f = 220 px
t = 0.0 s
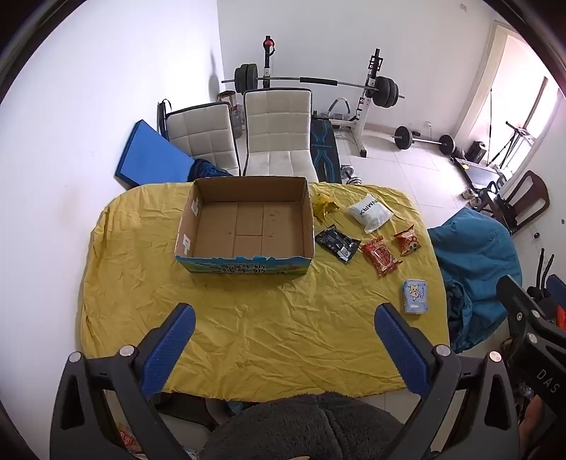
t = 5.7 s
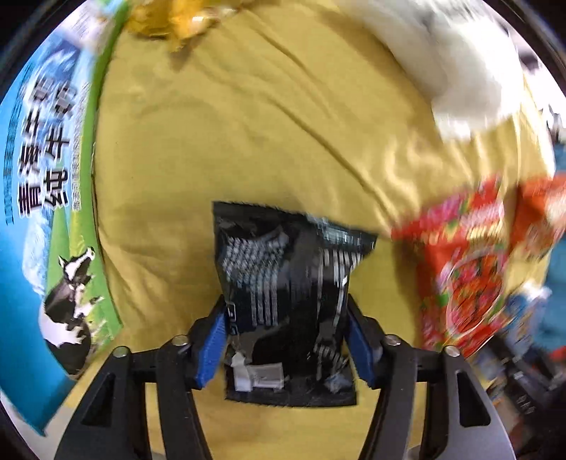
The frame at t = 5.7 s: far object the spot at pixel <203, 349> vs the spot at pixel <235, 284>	spot at pixel <235, 284>
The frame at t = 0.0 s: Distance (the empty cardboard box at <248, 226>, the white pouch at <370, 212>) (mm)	356
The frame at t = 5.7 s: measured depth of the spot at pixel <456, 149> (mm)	77
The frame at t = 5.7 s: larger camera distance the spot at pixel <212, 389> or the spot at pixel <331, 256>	spot at pixel <212, 389>
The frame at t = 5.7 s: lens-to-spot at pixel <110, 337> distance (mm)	99
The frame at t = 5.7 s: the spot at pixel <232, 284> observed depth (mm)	82
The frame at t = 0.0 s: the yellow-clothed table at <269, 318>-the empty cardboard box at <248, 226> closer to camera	yellow-clothed table
